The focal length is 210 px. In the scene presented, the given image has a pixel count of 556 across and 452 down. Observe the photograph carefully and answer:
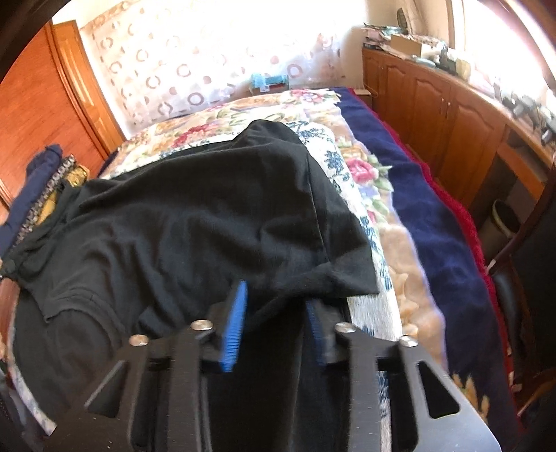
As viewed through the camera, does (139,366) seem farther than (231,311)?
No

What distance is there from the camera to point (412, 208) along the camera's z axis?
1.504 ft

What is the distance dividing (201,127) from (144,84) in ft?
4.029

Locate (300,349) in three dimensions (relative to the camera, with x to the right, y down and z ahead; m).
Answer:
(0.015, 0.062, 0.099)

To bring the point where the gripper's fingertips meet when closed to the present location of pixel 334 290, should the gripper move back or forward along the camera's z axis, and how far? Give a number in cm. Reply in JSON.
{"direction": "back", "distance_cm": 2.7}

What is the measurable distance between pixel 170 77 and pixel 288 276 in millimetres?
2108

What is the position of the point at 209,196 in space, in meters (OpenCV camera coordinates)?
(-0.054, -0.030, 0.176)

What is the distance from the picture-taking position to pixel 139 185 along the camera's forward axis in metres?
0.201

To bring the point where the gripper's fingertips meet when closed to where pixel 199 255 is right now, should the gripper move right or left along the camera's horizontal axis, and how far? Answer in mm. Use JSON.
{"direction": "left", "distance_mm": 53}

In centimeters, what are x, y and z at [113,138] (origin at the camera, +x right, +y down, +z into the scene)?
(-162.0, -94.5, 158.6)

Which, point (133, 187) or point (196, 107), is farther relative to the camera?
point (196, 107)

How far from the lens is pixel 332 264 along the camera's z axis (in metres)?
0.116

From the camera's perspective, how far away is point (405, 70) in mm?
891

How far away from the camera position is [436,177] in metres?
0.988

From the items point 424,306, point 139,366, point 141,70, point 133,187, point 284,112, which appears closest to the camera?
point 139,366

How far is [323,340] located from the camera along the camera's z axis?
0.071m

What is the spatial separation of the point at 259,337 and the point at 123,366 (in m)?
0.076

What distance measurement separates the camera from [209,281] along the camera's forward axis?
0.134 metres

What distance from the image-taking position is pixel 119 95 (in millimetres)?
1387

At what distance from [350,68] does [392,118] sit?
64.3 cm

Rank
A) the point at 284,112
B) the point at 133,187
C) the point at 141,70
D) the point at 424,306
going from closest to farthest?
the point at 133,187 → the point at 424,306 → the point at 284,112 → the point at 141,70

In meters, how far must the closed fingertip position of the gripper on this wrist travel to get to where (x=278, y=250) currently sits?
0.024

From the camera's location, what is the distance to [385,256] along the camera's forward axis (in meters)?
0.401

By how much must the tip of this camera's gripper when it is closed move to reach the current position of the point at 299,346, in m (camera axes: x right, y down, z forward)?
(0.013, 0.024, -0.030)

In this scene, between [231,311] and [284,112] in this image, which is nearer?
[231,311]

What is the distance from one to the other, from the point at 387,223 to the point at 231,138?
1.272 ft

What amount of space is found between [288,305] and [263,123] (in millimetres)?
181
